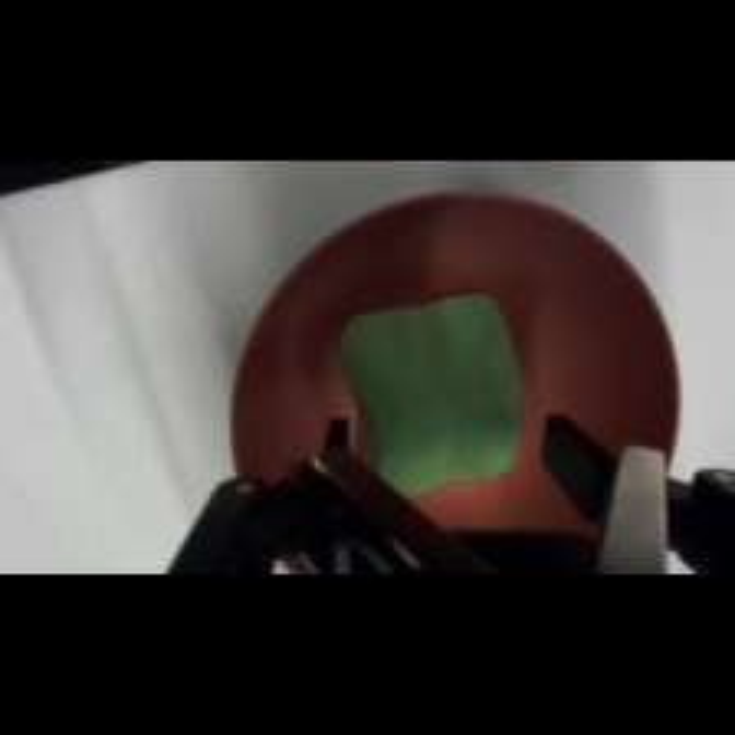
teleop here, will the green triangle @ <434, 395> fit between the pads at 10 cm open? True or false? True
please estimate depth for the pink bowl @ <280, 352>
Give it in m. 0.163 m
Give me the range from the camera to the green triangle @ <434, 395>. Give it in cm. 18.2 cm
